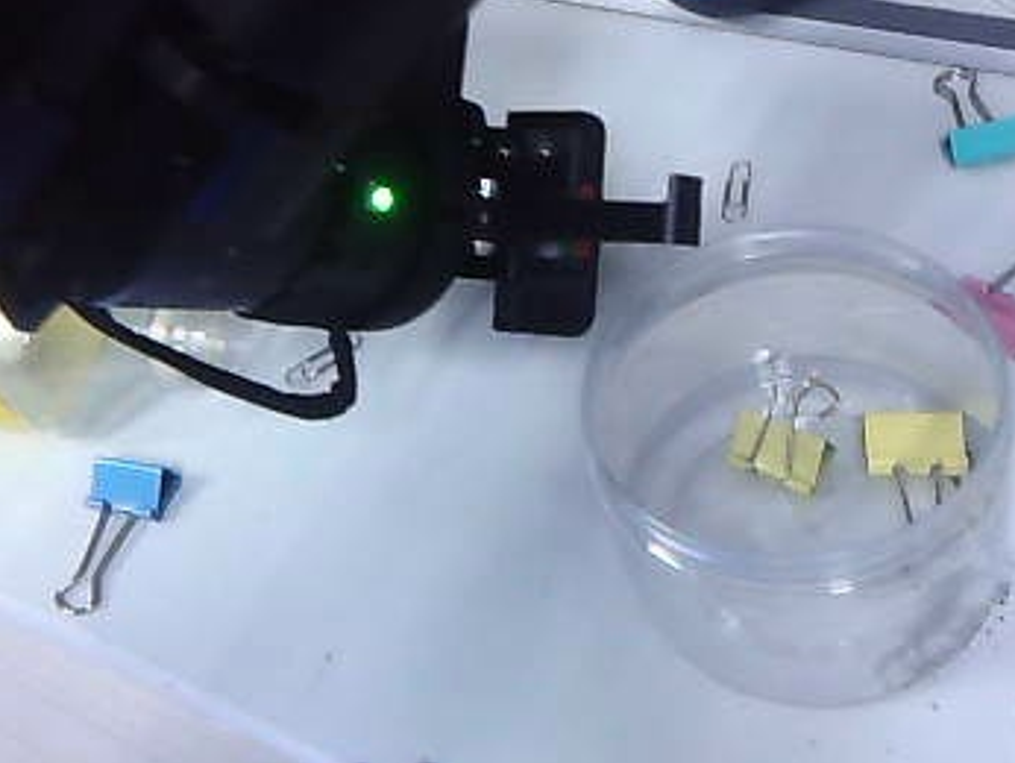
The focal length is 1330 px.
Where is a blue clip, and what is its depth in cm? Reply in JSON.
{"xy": [130, 488], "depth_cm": 40.9}
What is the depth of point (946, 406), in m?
0.36
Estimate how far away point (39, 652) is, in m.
0.46
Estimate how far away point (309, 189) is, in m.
0.27
